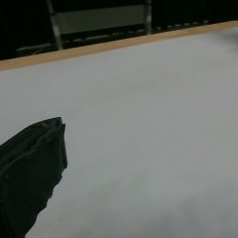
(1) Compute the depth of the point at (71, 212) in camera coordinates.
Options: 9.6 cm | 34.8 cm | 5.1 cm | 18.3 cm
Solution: 18.3 cm
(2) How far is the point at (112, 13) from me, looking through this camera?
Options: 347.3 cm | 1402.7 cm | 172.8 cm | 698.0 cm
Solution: 172.8 cm
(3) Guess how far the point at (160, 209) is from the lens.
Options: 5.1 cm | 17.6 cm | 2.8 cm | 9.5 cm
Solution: 17.6 cm
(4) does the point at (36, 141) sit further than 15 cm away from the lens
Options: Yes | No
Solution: No
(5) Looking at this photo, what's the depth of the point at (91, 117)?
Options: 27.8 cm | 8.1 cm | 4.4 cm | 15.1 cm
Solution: 27.8 cm
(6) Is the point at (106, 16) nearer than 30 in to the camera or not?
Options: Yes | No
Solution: No
